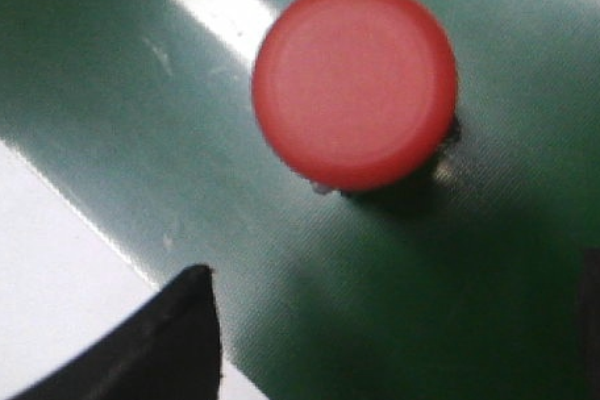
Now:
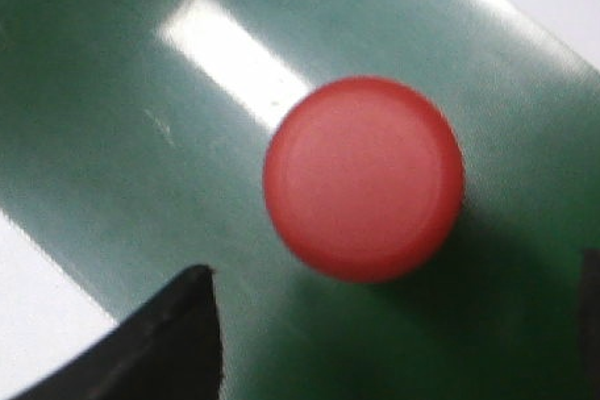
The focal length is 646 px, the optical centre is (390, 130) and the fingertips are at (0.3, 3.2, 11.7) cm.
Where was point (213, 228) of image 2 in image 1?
[211, 155]
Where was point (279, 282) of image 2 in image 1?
[276, 209]
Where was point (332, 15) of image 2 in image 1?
out of view
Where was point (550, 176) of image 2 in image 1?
[552, 109]
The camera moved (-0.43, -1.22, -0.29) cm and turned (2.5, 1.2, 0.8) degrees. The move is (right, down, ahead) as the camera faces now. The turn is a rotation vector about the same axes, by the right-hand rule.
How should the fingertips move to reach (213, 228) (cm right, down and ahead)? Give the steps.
In image 1: (211, 155)
Lens distortion: small
Without the rotation = (211, 155) rotated by (-2.5, -1.2, -0.8) degrees = (196, 186)
Disparity in y = 186 - 228 = -42 px
Pixels from centre = 186 - 130 = 56 px
Depth = (focal length × move down - pixels from centre × move ahead) / disparity = (646 × (-1.22) - 56 × (-0.29)) / (-42) = (-788.12 - (-16.24)) / (-42) = -771.88 / (-42) = 18.4 cm
Right of the camera = (x - centre x) × depth / focal length = (213 - 390) × 18.4 / 646 = -5.0 cm
Down from the camera = (y - centre y) × depth / focal length = (228 - 130) × 18.4 / 646 = 2.8 cm
Offset = (right, down, depth) - fingertips = (-5.0, 2.8, 18.4) - (0.3, 3.2, 11.7) = (-5.3, -0.4, 6.7) cm
Is that point where the fingertips would close? no
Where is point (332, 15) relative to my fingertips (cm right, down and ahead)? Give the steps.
In image 1: out of view, so can't triangulate
Depth ≈ 20.2 cm
Right of the camera = (x - centre x) × depth / focal length = (332 - 390) × 20.2 / 646 = -1.8 cm
Down from the camera = (y - centre y) × depth / focal length = (15 - 130) × 20.2 / 646 = -3.6 cm
Offset = (right, down, depth) - fingertips = (-1.8, -3.6, 20.2) - (0.3, 3.2, 11.7) = (-2.1, -6.8, 8.5) cm
Is that point where the fingertips would close? no
